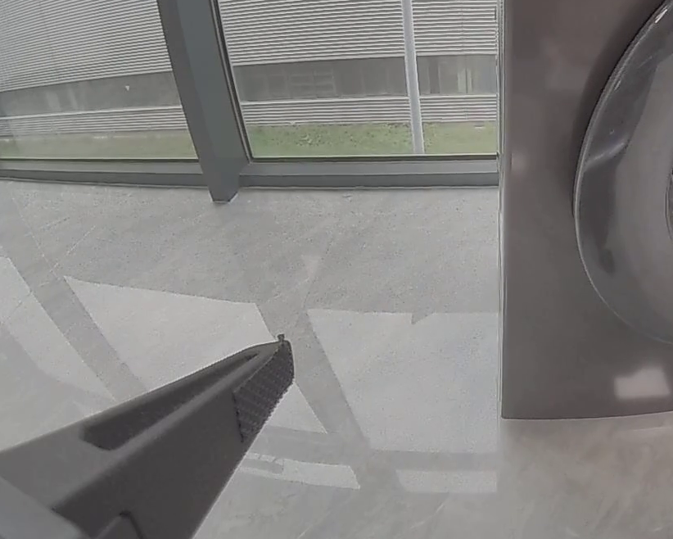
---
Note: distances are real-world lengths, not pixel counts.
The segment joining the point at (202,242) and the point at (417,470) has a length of 80.2 centimeters.
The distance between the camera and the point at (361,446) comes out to 68.6 centimeters.
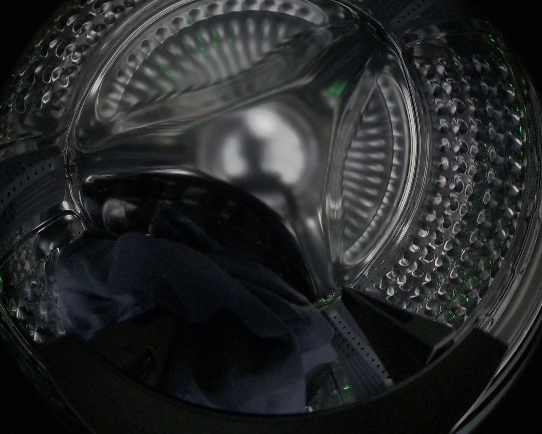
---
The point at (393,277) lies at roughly 18.6 centimeters from the camera.
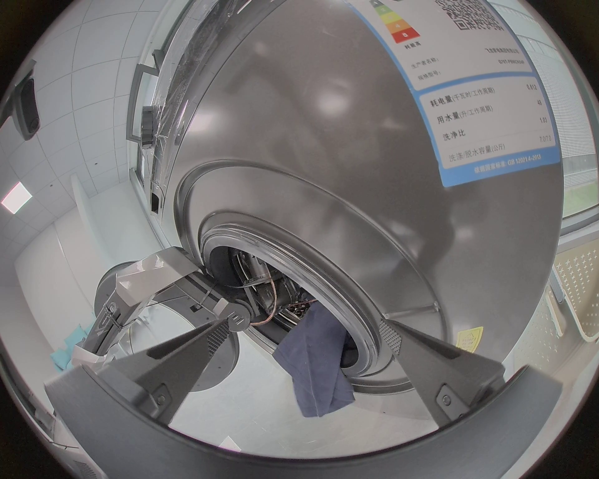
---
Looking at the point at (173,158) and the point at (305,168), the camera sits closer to the point at (305,168).
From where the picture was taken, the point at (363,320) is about 12.7 centimeters away.
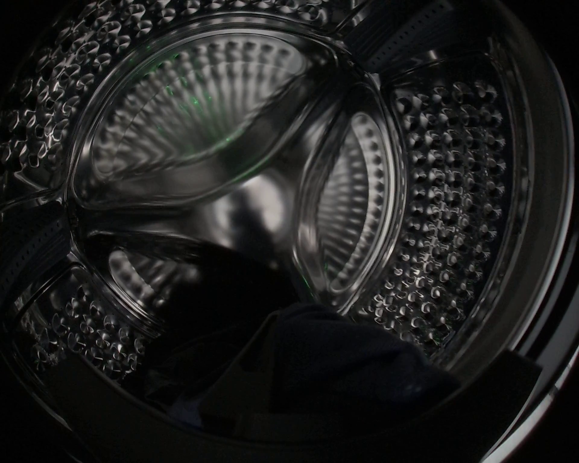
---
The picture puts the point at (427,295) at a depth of 18.1 centimeters.
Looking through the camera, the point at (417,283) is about 20.3 centimeters away.
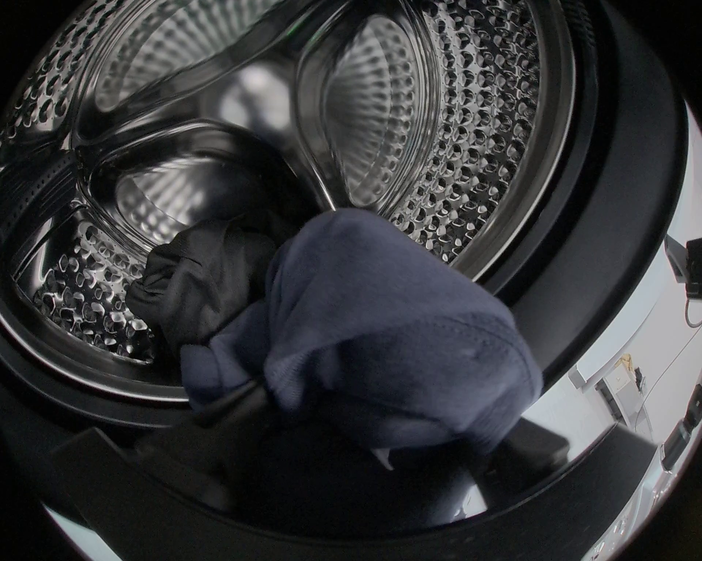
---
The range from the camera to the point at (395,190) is 31.1 centimeters.
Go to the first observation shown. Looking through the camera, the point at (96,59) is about 129.5 centimeters away.
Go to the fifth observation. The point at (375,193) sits 31.0 centimeters from the camera.
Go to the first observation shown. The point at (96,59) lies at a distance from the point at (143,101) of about 22.3 centimeters.
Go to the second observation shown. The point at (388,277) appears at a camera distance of 19.4 centimeters.
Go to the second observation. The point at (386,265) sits 20.6 centimeters from the camera.
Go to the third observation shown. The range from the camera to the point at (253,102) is 7.2 centimeters.
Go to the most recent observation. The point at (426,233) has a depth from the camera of 27.0 centimeters.
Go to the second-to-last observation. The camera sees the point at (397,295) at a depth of 22.4 centimeters.
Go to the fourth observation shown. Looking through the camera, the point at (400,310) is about 20.9 centimeters away.
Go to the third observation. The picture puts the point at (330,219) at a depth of 9.3 centimeters.
